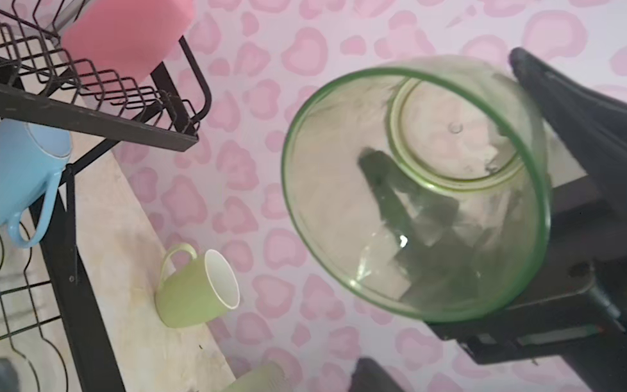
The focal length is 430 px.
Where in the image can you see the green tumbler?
(413,186)

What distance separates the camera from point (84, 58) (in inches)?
11.86

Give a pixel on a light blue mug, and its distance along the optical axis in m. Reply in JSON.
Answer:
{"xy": [1, 186], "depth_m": 0.338}

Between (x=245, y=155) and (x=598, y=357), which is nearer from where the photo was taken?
(x=598, y=357)

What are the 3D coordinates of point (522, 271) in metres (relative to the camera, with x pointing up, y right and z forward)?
(-0.021, 0.064, 0.173)

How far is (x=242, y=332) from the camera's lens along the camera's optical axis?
31.39 inches

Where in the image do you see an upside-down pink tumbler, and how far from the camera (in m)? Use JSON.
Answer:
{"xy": [131, 19], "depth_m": 0.305}

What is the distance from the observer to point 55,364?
0.388 meters

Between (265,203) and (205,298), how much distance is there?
0.207 meters

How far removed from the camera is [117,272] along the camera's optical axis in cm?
56.0

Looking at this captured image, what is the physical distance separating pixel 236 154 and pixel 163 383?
0.346 m

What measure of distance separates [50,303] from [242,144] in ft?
1.316

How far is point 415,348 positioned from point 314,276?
0.176m

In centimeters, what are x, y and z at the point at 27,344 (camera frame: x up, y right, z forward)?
(-13.4, -26.3, 36.4)

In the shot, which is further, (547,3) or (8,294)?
(547,3)

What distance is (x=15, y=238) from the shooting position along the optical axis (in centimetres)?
37.1

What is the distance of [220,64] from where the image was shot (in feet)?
2.296

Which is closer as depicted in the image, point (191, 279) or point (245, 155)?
point (191, 279)

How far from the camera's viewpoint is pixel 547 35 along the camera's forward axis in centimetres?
67.2

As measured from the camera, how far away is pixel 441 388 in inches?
30.95
